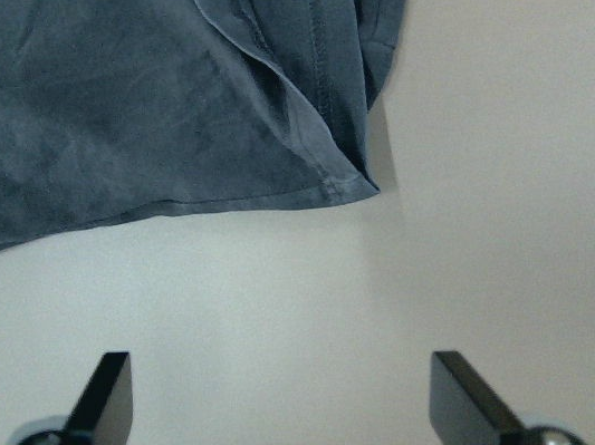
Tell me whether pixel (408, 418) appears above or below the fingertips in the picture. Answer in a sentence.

Pixel (408, 418) appears below the fingertips in the picture.

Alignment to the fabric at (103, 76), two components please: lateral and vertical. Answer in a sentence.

To aim the arm at the fabric at (103, 76), jog it 3.5 in to the left and 4.0 in up.

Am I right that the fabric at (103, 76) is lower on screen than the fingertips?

No.

